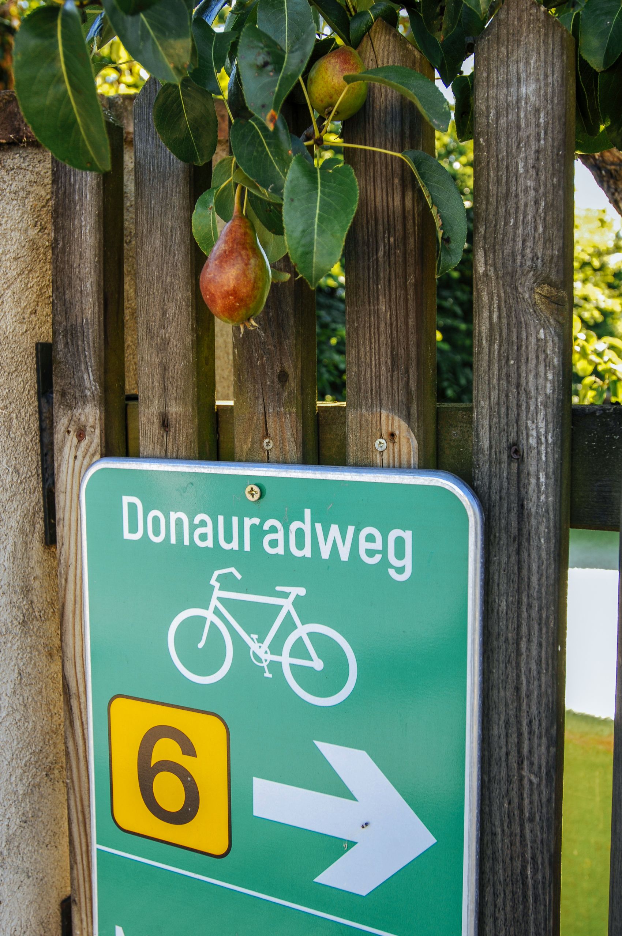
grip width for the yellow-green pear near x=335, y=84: 5.6 centimeters.
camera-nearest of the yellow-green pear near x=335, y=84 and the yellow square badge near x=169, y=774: The yellow-green pear.
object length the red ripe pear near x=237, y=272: 12.6 centimeters.
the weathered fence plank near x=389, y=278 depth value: 91.5 centimeters.
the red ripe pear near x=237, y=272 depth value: 85.8 centimeters.
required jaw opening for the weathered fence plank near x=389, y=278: 8.4 centimeters.
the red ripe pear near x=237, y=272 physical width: 6.4 centimeters.
